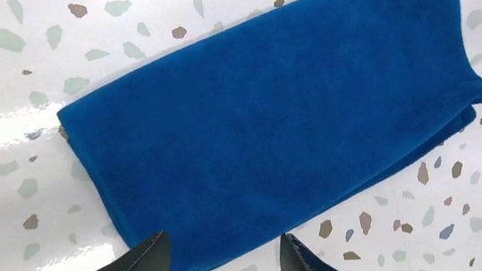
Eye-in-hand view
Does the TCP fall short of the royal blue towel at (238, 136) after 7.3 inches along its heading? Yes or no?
No

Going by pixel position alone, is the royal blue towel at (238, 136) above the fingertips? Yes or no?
Yes

